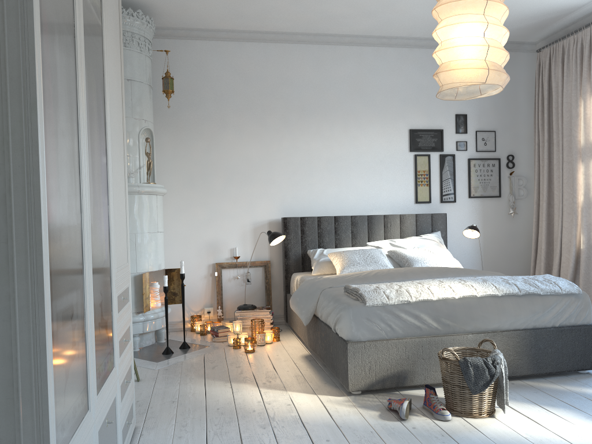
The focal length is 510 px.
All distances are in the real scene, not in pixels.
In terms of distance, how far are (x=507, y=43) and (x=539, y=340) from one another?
352cm

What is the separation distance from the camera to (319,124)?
5.09 m

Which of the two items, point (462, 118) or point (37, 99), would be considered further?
point (462, 118)

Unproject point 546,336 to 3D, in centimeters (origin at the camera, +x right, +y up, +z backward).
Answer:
(153, -64, -313)

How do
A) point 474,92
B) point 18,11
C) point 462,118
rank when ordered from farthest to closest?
point 462,118
point 474,92
point 18,11

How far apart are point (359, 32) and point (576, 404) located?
12.2 ft

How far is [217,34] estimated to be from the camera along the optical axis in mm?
4821

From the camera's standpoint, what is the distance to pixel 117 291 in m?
2.16

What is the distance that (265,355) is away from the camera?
387 centimetres

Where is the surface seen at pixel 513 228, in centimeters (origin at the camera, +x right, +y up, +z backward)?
(234, 4, -550)

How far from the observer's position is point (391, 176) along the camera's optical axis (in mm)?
5236

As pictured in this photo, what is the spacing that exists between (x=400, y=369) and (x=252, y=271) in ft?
7.60

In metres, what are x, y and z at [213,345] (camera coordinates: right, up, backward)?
(-0.68, -0.94, -4.23)

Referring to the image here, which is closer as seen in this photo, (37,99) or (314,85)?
(37,99)

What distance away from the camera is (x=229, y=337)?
418 cm

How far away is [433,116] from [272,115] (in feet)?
5.53

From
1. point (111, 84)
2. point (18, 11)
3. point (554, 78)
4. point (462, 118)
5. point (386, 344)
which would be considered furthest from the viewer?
point (462, 118)

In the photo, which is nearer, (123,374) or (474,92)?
(123,374)

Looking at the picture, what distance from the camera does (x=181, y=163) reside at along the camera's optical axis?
4.85 meters

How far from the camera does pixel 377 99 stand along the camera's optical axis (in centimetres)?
519

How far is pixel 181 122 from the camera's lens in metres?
4.84

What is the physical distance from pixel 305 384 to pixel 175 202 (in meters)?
2.39

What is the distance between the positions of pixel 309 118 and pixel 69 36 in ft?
9.68
